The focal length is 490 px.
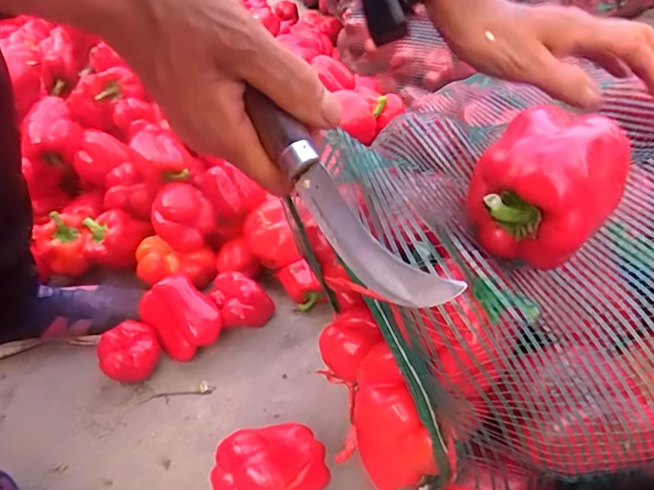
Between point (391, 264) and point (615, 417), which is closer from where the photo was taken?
point (391, 264)

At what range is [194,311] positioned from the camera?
0.582 meters

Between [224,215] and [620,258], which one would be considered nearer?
[620,258]

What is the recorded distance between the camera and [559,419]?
0.275 metres

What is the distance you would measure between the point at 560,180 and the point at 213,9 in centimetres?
17.8

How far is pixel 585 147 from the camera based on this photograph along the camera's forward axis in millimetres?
251

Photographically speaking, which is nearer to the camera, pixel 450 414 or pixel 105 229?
pixel 450 414

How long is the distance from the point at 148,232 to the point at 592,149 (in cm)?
58.3

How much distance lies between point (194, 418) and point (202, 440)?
0.030 m

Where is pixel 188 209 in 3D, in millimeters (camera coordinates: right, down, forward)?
(-179, -45, 653)

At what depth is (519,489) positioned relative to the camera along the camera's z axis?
0.328 metres

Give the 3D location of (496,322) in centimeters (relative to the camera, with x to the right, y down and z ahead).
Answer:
(9.9, 4.5, 27.8)

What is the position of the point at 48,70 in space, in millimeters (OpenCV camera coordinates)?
(-451, -282, 845)

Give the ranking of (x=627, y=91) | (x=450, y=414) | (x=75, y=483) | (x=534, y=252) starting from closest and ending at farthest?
(x=534, y=252) → (x=450, y=414) → (x=627, y=91) → (x=75, y=483)

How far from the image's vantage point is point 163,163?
671mm

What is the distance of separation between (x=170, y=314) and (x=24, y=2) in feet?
1.366

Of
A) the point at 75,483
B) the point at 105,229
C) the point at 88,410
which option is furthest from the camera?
the point at 105,229

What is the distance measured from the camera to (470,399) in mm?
283

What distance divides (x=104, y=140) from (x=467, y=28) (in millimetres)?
580

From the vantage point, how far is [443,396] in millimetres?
291

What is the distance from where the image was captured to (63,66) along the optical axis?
860mm

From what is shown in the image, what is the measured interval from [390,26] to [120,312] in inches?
19.04

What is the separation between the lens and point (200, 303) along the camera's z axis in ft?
1.934
